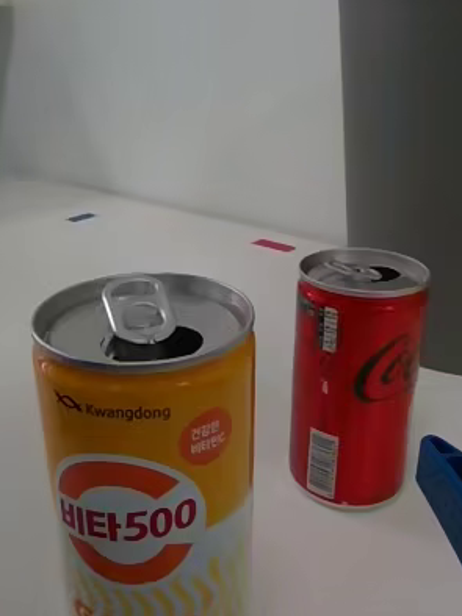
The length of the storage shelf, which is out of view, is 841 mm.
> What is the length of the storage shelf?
841 mm
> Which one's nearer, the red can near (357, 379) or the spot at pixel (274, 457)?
The red can near (357, 379).
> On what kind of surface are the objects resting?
A flat white surface
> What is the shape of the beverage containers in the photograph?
Cylindrical
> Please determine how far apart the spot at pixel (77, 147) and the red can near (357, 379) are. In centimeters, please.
About 72.8 centimetres.
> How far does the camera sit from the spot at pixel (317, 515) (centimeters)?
About 27.5 centimetres.
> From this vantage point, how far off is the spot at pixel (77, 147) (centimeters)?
About 86.9 centimetres.
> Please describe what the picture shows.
The picture shows an opened orange and white Kwangdong can in the foreground and an opened red can behind it to the right, both standing on a white surface, with part of a blue object at the right edge.
